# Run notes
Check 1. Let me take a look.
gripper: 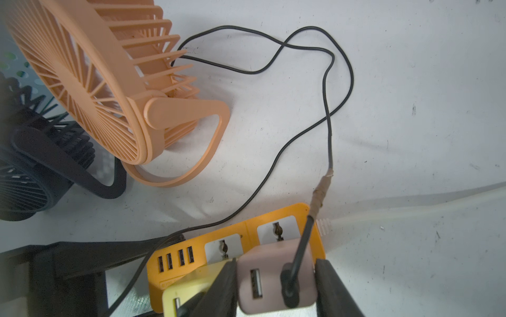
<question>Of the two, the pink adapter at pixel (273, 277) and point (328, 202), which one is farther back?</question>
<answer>point (328, 202)</answer>
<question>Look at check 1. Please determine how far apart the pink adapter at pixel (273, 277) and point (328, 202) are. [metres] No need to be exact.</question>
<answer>roughly 0.12 meters</answer>
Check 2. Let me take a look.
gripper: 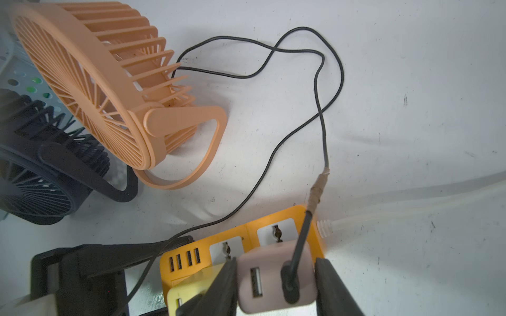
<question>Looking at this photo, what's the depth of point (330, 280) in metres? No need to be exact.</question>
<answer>roughly 0.07 meters</answer>
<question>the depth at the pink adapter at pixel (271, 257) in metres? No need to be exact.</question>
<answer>roughly 0.08 meters</answer>
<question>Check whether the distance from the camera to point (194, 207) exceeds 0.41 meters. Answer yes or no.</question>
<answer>no</answer>
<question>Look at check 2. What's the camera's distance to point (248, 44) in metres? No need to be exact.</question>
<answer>roughly 0.24 meters</answer>
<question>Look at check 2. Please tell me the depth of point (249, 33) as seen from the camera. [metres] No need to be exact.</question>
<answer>roughly 0.24 meters</answer>
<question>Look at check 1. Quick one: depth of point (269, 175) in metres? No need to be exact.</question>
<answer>roughly 0.19 meters</answer>
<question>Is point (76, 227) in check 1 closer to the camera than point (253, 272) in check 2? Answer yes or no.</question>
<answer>no</answer>
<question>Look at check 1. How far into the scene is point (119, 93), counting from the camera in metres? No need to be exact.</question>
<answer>roughly 0.11 meters</answer>
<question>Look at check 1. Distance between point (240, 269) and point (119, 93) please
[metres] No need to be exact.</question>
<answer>roughly 0.12 meters</answer>
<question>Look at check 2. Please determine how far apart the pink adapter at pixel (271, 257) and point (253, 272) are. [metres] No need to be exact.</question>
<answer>roughly 0.01 meters</answer>
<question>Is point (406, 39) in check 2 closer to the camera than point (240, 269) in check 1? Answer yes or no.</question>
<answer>no</answer>
